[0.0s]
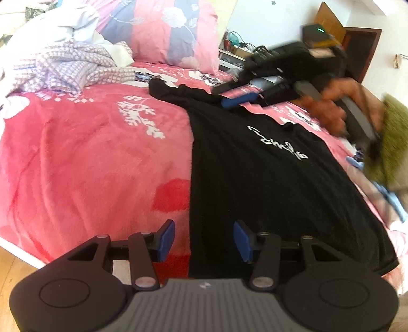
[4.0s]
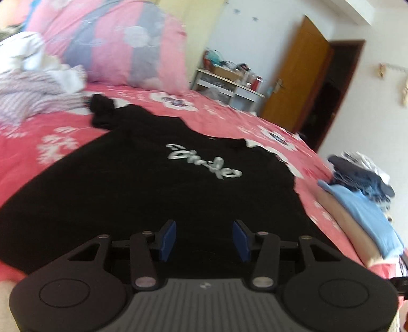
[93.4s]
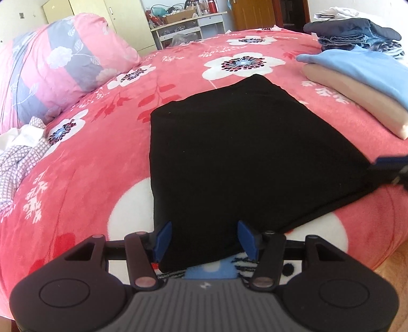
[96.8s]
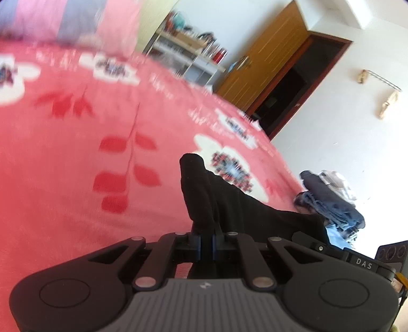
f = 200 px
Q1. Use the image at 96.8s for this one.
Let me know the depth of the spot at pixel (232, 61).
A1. Roughly 219.9 centimetres.

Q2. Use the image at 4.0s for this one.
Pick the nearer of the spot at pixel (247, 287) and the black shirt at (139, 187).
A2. It's the spot at pixel (247, 287).

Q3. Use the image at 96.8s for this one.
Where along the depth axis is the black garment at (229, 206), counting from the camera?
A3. It's roughly 16.0 centimetres from the lens.

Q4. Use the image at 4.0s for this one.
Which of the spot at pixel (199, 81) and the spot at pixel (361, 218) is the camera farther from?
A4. My answer is the spot at pixel (199, 81).

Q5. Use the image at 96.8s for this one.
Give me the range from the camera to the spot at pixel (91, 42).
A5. Roughly 48.7 centimetres.

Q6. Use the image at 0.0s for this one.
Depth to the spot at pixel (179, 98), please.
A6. 43.7 centimetres.

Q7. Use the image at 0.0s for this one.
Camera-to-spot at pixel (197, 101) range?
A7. Close to 47.9 centimetres.

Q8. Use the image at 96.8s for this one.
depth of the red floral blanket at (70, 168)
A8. Around 19.4 centimetres.

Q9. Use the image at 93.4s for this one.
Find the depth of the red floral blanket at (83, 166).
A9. 30.5 centimetres, roughly.

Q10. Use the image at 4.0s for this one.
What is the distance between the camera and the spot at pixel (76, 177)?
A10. 22.9 centimetres from the camera.

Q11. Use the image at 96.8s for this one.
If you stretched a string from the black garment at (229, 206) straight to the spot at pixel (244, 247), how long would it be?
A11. About 7.7 centimetres apart.

